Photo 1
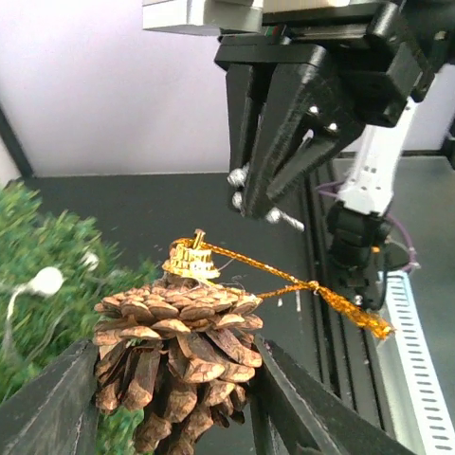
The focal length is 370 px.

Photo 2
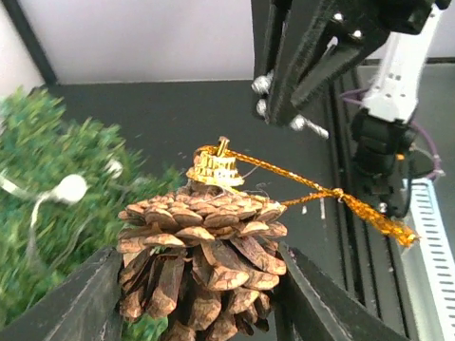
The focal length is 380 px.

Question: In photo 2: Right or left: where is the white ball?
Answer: Left.

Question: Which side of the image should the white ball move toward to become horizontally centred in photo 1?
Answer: Right.

